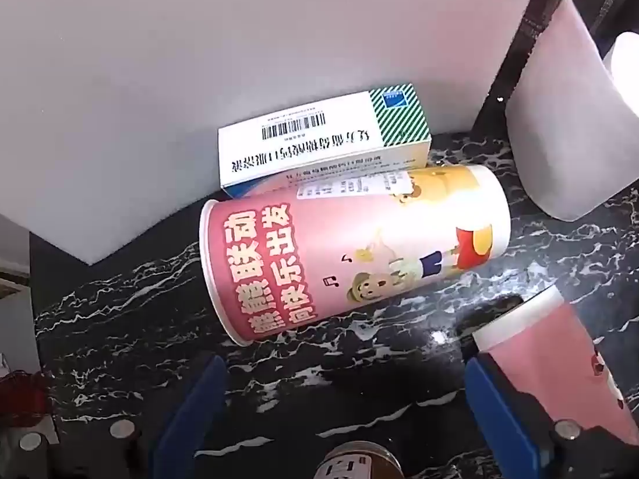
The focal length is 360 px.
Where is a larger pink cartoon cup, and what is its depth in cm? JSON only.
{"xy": [289, 257], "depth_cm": 17.4}
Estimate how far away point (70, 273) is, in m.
0.278
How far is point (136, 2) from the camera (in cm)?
9.3
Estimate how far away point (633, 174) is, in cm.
15.4
